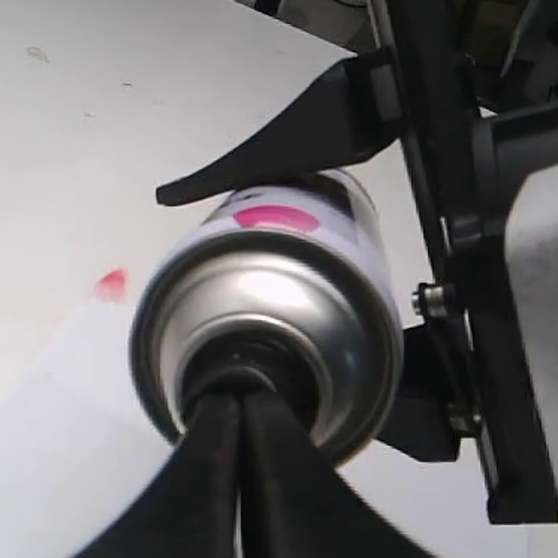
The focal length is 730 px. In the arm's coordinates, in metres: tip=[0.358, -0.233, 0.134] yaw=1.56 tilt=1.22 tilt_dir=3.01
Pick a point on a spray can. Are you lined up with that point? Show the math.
Spray can: pixel (268, 328)
Where the gripper would land if it went straight down: below the image
Offset right in the image ≈ 0.003 m
Offset up in the image ≈ 0.027 m
Image right, in the arm's axes = (cos(yaw), sin(yaw)) = (cos(1.56), sin(1.56)) = (0.011, 1.000)
Image up, in the arm's axes = (-sin(yaw), cos(yaw)) = (-1.000, 0.011)
Move = offset right * image right + offset up * image up = 0.003 * (0.011, 1.000) + 0.027 * (-1.000, 0.011) = (-0.027, 0.003) m
Goal = tip + move = (0.358, -0.233) + (-0.027, 0.003) = (0.331, -0.230) m
Length of the move = sqrt((-0.027)^2 + 0.003^2) = 0.027 m
Lined up (within 0.02 m)? 0.027 >= 0.02, so no
